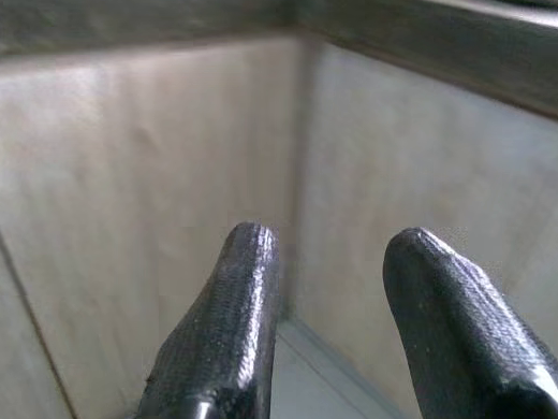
From the lens, the spot at pixel (47, 124) is about 517 millimeters away.
From the lens, the spot at pixel (473, 215) is about 592 millimeters away.
The spot at pixel (469, 135) appears at a camera distance of 555 millimeters.
The depth at the spot at pixel (230, 200) is 761 millimeters.
Measured from the camera, the spot at pixel (8, 117) is 488 millimeters away.
